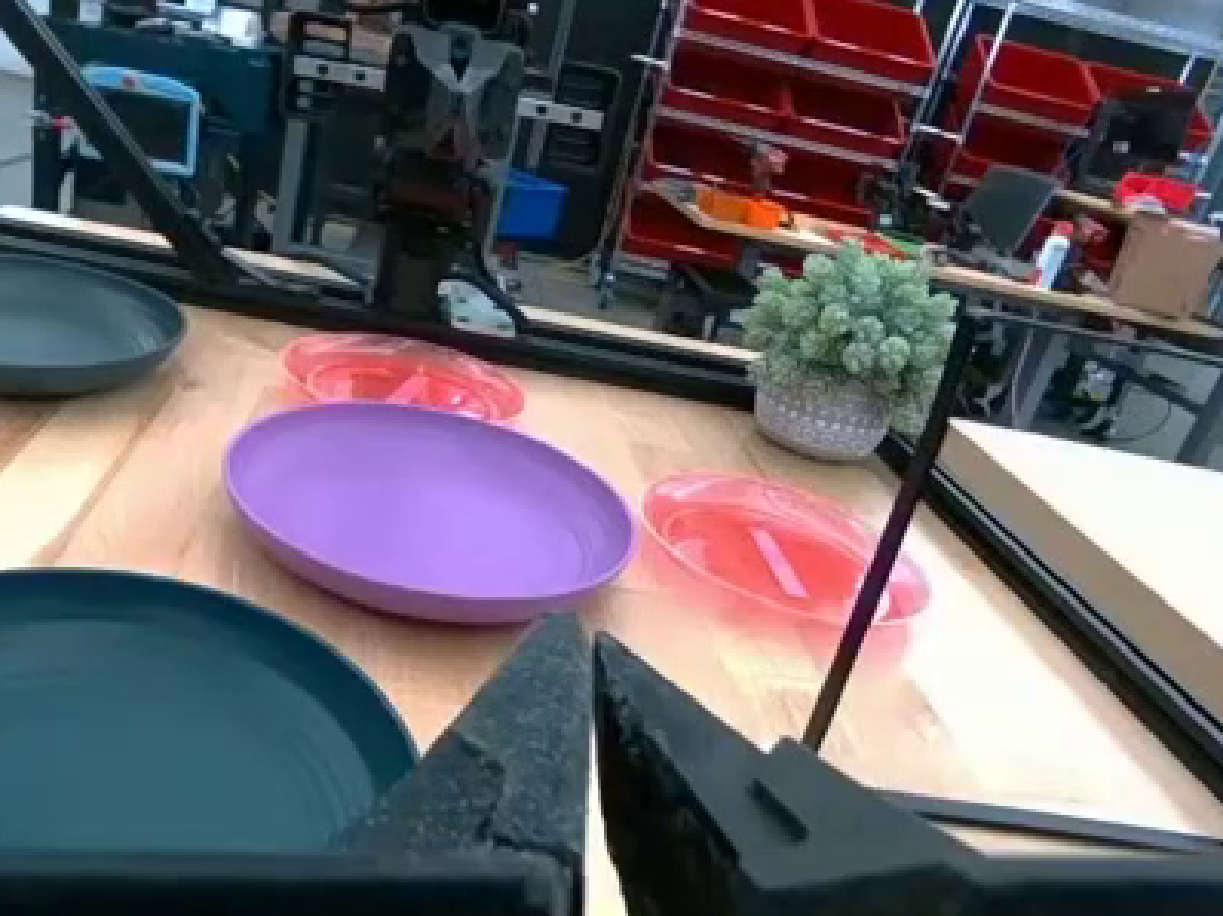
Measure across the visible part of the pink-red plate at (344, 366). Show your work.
Real span ≈ 15.3 cm
Edges: (282, 359), (517, 388)
Span in the image = √((517 − 282)² + (388 − 359)²) = 237 px
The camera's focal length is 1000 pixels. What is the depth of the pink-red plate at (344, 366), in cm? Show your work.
Distance from the camera = focal length × real span / span in the image = 1000 × 15.3 / 237 = 64.6 cm
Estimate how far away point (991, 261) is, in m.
3.143
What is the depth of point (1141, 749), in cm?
43.3
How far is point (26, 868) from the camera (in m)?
0.036
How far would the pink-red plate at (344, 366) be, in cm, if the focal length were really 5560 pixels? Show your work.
Distance from the camera = focal length × real span / span in the image = 5560 × 15.3 / 237 = 358.9 cm
